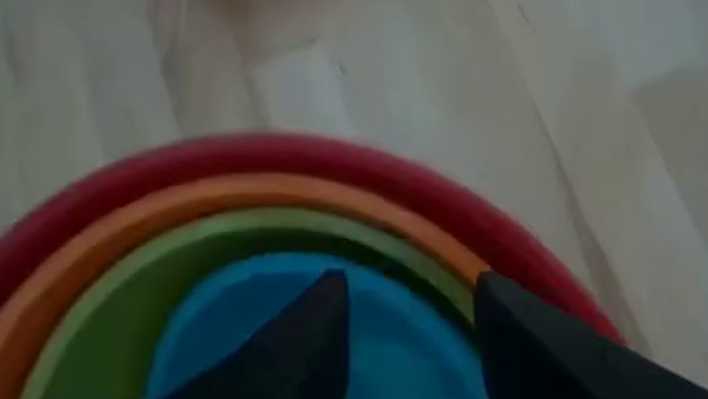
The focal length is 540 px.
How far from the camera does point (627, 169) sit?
0.849 ft

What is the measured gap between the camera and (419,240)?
169mm

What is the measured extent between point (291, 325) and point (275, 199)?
0.105 m

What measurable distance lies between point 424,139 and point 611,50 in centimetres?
10.5

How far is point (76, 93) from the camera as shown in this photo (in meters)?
0.315

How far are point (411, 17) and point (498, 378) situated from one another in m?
0.236

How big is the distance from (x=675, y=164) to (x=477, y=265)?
0.154 metres

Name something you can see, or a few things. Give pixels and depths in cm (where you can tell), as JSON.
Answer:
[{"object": "green bowl", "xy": [143, 308]}, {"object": "orange bowl", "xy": [242, 201], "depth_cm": 18.1}, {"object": "blue bowl", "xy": [225, 308]}]

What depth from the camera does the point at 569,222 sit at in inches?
10.20

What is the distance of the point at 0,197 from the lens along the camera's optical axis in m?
0.311

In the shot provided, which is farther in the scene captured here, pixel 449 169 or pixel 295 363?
pixel 449 169

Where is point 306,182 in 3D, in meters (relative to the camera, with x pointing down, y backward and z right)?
(-0.005, -0.176, -0.015)

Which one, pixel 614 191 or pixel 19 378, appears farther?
pixel 614 191

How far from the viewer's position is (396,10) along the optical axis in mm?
291

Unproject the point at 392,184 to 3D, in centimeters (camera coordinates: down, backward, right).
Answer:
(-0.5, -18.0, 1.3)

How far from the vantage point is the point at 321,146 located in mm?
183

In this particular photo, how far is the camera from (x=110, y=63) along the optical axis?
0.314 metres

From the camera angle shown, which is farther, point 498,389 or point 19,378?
point 19,378
